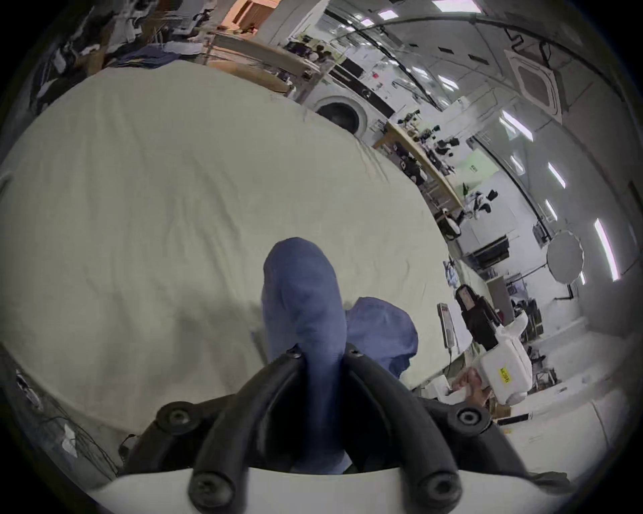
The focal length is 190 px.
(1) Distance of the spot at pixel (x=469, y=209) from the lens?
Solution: Looks like 3.138 m.
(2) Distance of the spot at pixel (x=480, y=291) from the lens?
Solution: Looks like 1.771 m.
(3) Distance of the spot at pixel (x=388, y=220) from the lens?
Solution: Looks like 0.594 m.
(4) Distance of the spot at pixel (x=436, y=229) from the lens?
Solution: Looks like 1.011 m.
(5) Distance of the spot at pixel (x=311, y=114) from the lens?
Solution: Looks like 0.715 m.
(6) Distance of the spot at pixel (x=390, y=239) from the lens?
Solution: Looks like 0.546 m.
